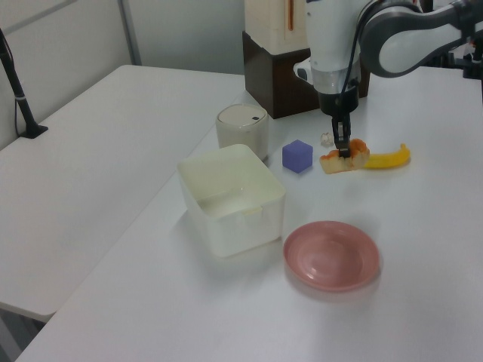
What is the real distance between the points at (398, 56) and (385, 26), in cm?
5.0
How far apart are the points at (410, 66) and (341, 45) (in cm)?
12.5
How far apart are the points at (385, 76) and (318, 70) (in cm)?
12.9
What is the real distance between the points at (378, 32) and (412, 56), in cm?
6.4
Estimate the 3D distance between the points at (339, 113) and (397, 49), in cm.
20.5
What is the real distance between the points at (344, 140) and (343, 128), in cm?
2.5
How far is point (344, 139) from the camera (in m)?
0.89
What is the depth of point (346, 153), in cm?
96.7
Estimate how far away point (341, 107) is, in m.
0.86
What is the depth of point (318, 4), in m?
0.74
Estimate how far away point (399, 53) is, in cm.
68.8
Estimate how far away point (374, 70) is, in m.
0.73
